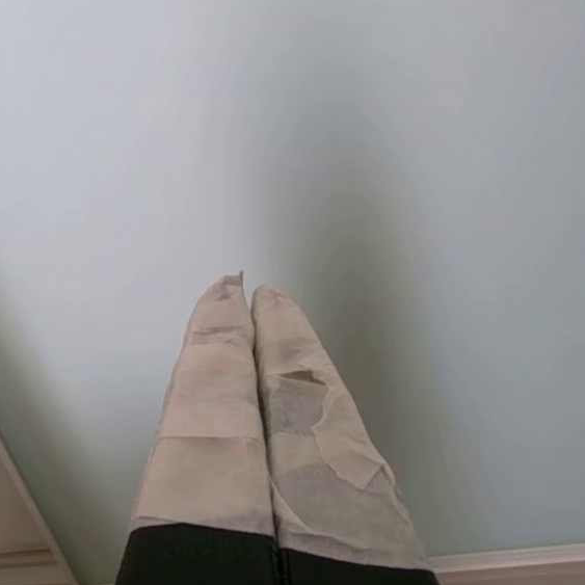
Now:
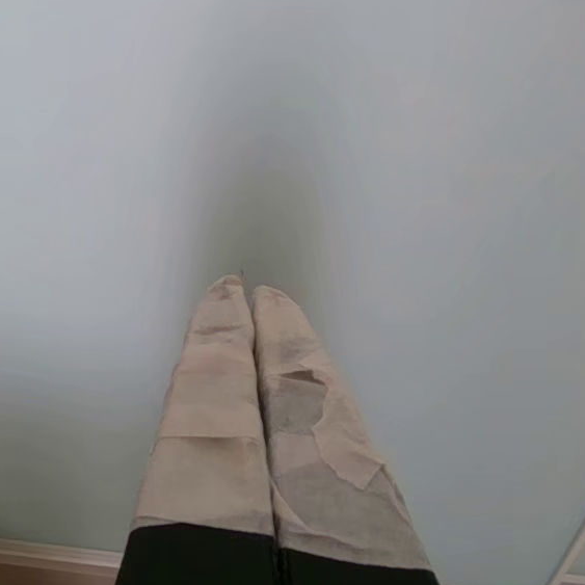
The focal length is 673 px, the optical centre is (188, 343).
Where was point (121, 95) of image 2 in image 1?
[155, 133]
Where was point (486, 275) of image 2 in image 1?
[580, 195]
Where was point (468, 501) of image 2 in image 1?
out of view
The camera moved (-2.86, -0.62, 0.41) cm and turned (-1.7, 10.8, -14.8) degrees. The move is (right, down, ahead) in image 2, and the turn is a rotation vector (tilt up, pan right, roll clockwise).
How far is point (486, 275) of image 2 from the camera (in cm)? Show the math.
Match in image 1: (580, 195)
Lens distortion: small
Corrected for the turn = (580, 195) rotated by (1.7, -10.8, 14.8) degrees = (452, 269)
Parallax in x = 452 - 486 = -34 px
Pixels from centre = 452 - 188 = 264 px
Depth = (focal length × move right - pixels from centre × move ahead) / parallax = (673 × (-2.86) - 264 × 0.41) / (-34) = (-1924.78 - 108.24) / (-34) = -2033.02 / (-34) = 59.8 cm
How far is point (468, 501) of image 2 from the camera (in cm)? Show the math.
Match in image 1: out of view, so can't triangulate
Depth by eye ≈ 77.1 cm
